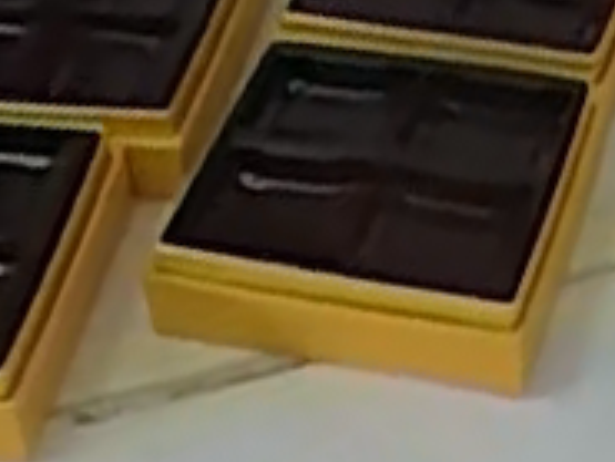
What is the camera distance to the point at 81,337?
50.1 centimetres

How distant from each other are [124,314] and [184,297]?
0.023 meters

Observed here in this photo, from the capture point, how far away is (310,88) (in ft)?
1.798

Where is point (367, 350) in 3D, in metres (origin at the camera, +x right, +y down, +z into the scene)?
(0.015, 0.030, 0.484)

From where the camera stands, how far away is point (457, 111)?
53.1cm

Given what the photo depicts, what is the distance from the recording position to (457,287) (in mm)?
468

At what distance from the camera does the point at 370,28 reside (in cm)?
56.0

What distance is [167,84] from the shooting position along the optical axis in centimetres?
54.8

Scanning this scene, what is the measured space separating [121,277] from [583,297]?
12.2cm

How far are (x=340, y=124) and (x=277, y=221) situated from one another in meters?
0.043

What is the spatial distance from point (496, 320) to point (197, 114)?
0.114m

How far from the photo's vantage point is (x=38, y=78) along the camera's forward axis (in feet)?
1.840

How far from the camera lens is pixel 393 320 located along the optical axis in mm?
476

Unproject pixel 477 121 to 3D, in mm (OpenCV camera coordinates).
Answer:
(46, -30, 526)

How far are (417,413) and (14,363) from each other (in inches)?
3.84

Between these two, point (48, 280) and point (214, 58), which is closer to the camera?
point (48, 280)

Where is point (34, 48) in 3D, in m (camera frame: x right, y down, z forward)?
(-0.079, -0.053, 0.567)

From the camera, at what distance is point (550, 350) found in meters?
0.486
